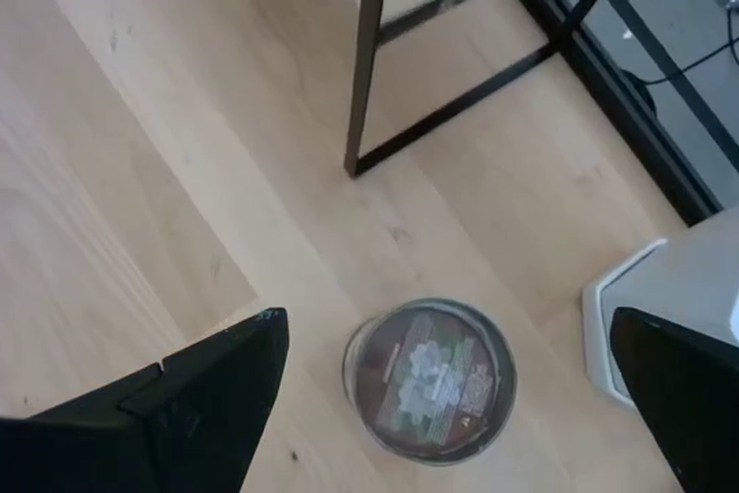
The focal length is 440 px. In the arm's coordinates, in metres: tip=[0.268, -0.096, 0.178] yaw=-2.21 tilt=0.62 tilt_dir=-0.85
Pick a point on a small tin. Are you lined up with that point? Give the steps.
Small tin: pixel (430, 380)
Where the gripper would land, going straight down: (394, 343)
Gap right in the picture ≈ 0.017 m
Gap up in the picture ≈ -0.016 m
Picture right, in the arm's axes = (cos(yaw), sin(yaw)) = (cos(-2.21), sin(-2.21)) = (-0.597, -0.803)
Picture up, in the arm's axes = (-sin(yaw), cos(yaw)) = (0.803, -0.597)
Move = gap right × picture right + gap up × picture up = 0.017 × (-0.597, -0.803) + (-0.016) × (0.803, -0.597) = (-0.023, -0.004) m
New position = tip + move = (0.268, -0.096) + (-0.023, -0.004) = (0.245, -0.100) m
Length of the move = √((-0.023)² + (-0.004)²) = 0.023 m
Lined up (within 0.02 m)? 0.023 ≥ 0.02, so no
